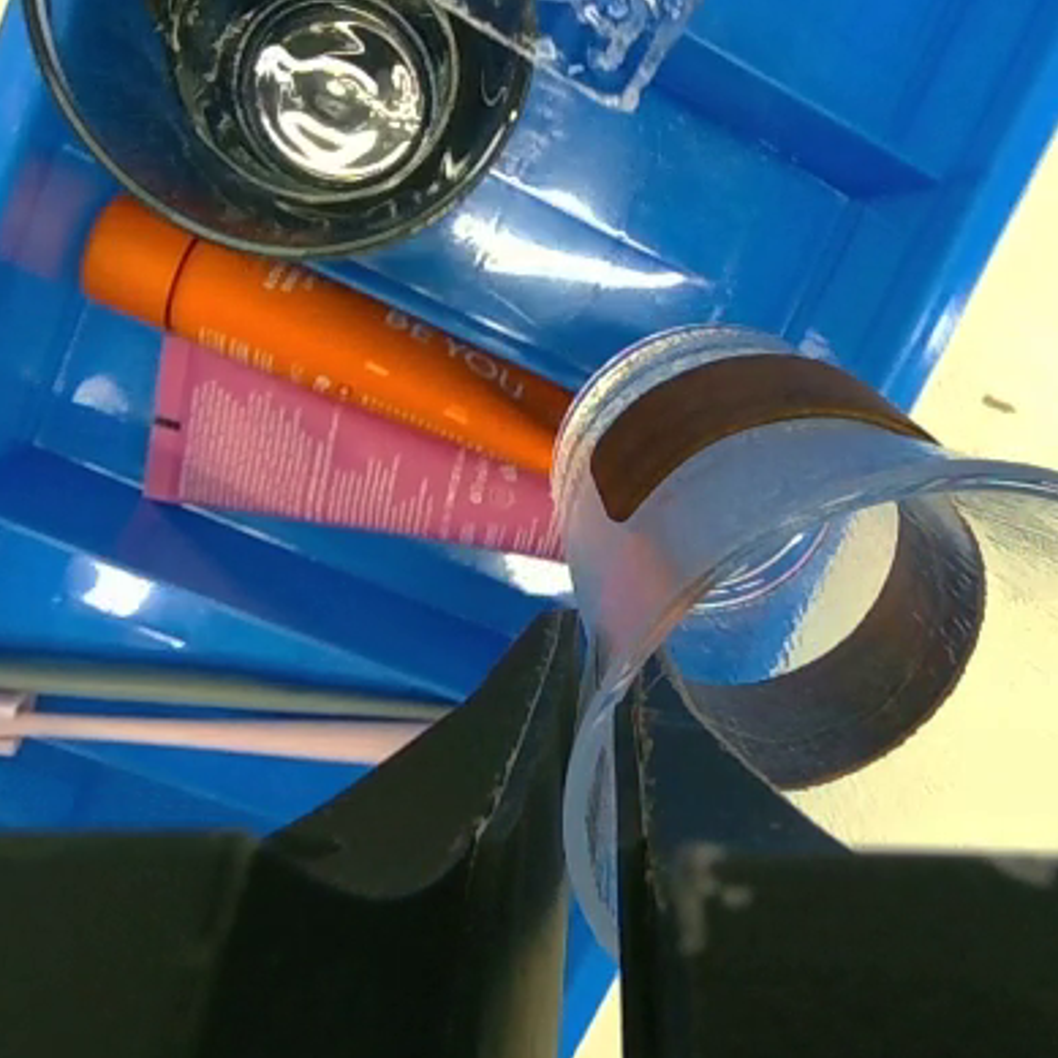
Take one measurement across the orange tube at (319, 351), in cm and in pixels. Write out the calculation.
Real span ≈ 2.5 cm
Edges: (306, 385), (345, 289)
Span in pixels = √((345 - 306)² + (385 - 289)²) = 104 px
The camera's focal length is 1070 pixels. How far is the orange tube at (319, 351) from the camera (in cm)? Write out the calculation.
Depth = focal length · real span / span in pixels = 1070 · 2.5 / 104 = 25.7 cm
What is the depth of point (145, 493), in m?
0.277
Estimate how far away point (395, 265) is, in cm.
29.1
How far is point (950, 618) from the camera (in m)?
0.172
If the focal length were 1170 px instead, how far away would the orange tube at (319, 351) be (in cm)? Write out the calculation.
Depth = focal length · real span / span in pixels = 1170 · 2.5 / 104 = 28.1 cm
